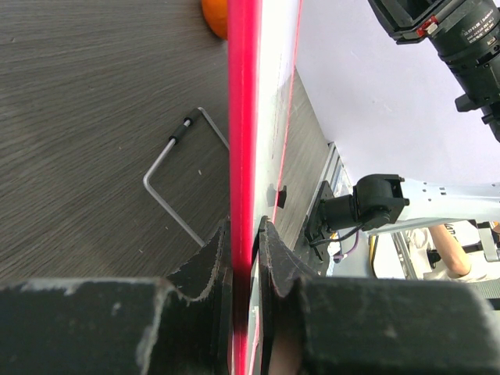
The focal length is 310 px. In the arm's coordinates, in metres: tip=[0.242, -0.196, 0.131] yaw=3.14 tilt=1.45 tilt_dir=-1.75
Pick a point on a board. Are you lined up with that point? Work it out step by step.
Board: pixel (262, 25)
Where the gripper would land if lowered straight down: (104, 263)
Offset right in the picture ~ -0.078 m, after correcting for the viewing angle (in raw pixels, the point is right of the landing spot)
Offset up in the picture ~ 0.006 m
Picture right, in the arm's axes = (cos(yaw), sin(yaw)) = (cos(3.14), sin(3.14)) = (-1.000, 0.002)
Picture up, in the arm's axes = (-sin(yaw), cos(yaw)) = (-0.002, -1.000)
Move = offset right * picture right + offset up * picture up = -0.078 * (-1.000, 0.002) + 0.006 * (-0.002, -1.000) = (0.078, -0.006) m
New position = tip + move = (0.242, -0.196) + (0.078, -0.006) = (0.320, -0.202) m
Length of the move = sqrt(0.078**2 + (-0.006)**2) = 0.078 m
Lined up (within 0.02 m)? 0.078 >= 0.02, so no
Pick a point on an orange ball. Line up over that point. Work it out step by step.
Orange ball: pixel (214, 13)
Where the gripper would land if lowered straight down: (104, 263)
Offset right in the picture ~ 0.064 m
Offset up in the picture ~ 0.339 m
Picture right, in the arm's axes = (cos(yaw), sin(yaw)) = (cos(3.14), sin(3.14)) = (-1.000, 0.002)
Picture up, in the arm's axes = (-sin(yaw), cos(yaw)) = (-0.002, -1.000)
Move = offset right * picture right + offset up * picture up = 0.064 * (-1.000, 0.002) + 0.339 * (-0.002, -1.000) = (-0.065, -0.339) m
New position = tip + move = (0.242, -0.196) + (-0.065, -0.339) = (0.177, -0.535) m
Length of the move = sqrt((-0.065)**2 + (-0.339)**2) = 0.345 m
Lined up before moving (within 0.02 m)? 0.345 >= 0.02, so no
